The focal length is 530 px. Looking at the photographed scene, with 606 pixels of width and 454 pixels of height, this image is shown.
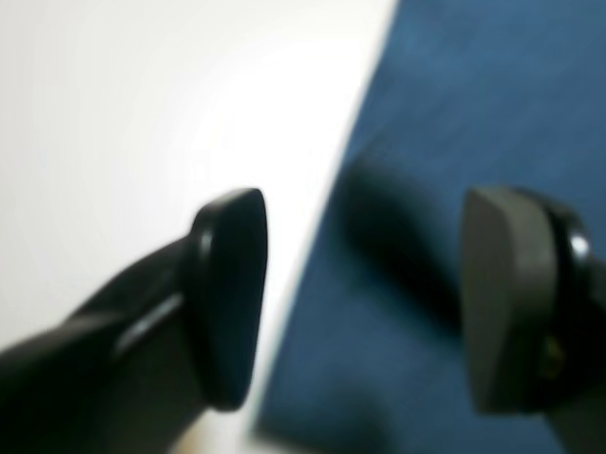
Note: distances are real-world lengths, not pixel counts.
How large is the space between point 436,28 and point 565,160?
0.085 metres

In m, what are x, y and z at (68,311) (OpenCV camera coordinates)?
(-0.075, 0.028, 0.181)

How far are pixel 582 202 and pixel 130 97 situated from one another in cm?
18.9

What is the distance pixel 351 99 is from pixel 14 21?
0.440 feet

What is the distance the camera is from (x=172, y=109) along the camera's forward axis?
0.216 m

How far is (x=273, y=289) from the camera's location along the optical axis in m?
0.190

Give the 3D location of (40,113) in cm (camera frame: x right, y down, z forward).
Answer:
(-9.4, -4.1, 21.0)

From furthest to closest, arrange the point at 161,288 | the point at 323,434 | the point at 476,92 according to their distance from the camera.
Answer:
the point at 476,92 > the point at 323,434 > the point at 161,288

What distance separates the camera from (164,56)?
0.225 metres

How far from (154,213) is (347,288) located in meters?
0.073

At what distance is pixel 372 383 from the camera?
0.587 feet

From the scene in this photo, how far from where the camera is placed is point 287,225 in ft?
0.655

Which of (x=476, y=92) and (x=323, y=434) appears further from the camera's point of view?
(x=476, y=92)

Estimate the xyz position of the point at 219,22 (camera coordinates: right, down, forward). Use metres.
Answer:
(-0.034, -0.086, 0.236)

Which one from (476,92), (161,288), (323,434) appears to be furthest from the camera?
(476,92)

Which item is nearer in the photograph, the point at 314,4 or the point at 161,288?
the point at 161,288

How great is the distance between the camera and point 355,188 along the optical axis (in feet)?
0.685

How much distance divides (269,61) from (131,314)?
0.568ft

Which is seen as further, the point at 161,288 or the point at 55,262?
the point at 55,262

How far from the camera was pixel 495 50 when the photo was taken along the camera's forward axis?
24.6 cm

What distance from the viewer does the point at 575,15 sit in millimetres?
261

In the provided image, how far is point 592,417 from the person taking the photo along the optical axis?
0.244 feet

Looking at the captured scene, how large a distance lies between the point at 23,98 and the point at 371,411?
169mm
